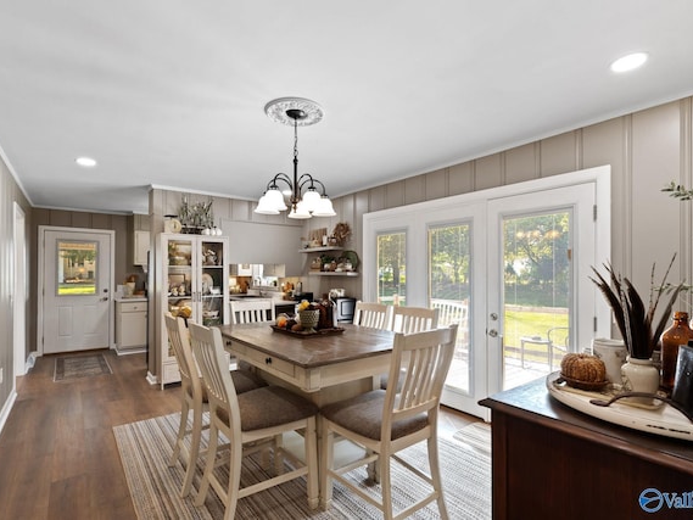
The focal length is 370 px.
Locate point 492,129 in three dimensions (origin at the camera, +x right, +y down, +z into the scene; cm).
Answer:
(106, -94, 274)

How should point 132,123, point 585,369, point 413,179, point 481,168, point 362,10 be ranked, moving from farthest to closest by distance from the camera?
point 413,179 → point 481,168 → point 132,123 → point 362,10 → point 585,369

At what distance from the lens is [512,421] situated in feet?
3.70

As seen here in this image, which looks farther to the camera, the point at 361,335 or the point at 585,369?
the point at 361,335

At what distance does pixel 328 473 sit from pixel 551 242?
2.25 meters

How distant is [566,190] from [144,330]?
5.95 meters

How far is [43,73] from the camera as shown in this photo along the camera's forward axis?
1.87m

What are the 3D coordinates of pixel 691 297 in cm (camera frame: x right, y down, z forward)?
(199, 22, 221)

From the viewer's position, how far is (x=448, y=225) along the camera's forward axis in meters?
3.58

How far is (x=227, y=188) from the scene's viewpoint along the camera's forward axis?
4.47 meters

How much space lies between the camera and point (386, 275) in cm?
425

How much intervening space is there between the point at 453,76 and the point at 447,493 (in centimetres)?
235

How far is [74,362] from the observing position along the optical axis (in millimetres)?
5218

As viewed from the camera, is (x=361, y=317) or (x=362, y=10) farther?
(x=361, y=317)

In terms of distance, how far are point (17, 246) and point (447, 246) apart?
16.2 ft

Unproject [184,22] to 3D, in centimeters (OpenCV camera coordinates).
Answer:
(-66, -97, 152)

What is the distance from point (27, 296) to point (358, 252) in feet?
15.2

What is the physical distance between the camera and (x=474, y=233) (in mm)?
3354

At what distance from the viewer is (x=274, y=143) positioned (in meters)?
2.95

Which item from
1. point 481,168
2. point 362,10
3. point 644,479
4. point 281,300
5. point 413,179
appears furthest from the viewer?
point 281,300

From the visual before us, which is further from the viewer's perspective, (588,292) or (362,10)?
(588,292)

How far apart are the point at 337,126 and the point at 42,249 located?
538cm

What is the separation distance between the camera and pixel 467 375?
345 cm
